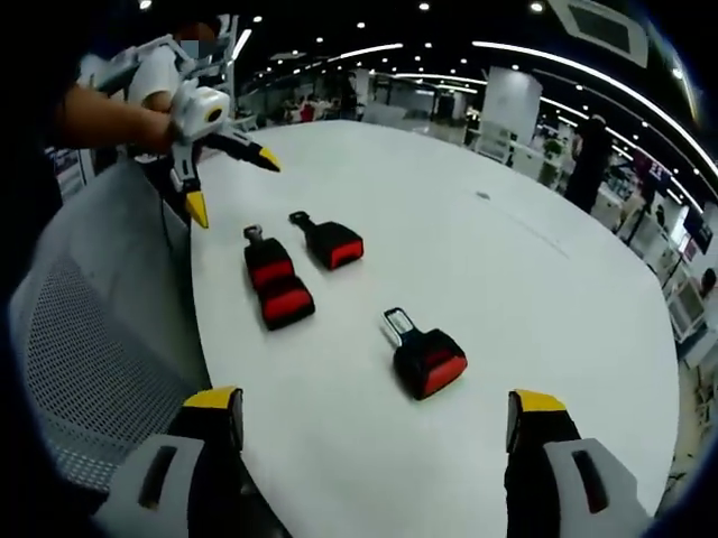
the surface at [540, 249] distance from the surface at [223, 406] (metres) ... 0.507
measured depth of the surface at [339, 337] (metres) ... 0.219
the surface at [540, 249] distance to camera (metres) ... 0.371
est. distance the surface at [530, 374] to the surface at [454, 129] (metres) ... 4.857
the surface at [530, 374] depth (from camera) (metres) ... 0.191
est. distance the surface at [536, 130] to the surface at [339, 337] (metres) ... 4.966
